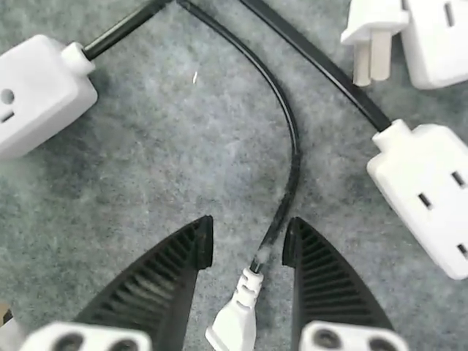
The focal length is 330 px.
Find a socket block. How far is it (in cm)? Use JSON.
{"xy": [36, 96], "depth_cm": 12.1}
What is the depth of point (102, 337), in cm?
7.2
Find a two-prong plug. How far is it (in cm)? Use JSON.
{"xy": [369, 40], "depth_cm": 10.7}
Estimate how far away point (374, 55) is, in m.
0.104
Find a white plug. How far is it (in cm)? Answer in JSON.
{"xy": [235, 325], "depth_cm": 14.2}
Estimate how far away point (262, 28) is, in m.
0.124
